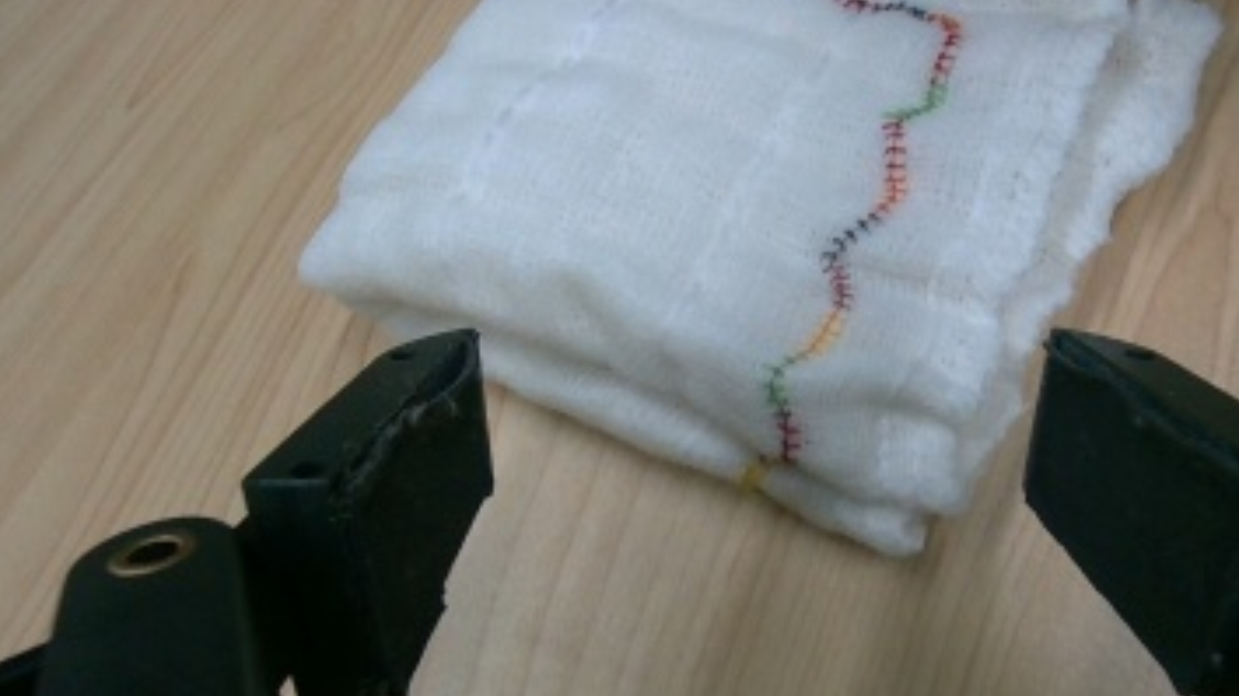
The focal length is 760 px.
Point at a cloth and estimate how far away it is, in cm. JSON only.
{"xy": [750, 190], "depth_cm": 14.1}
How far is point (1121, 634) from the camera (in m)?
0.12
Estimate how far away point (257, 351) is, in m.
0.19
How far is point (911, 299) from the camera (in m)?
0.13
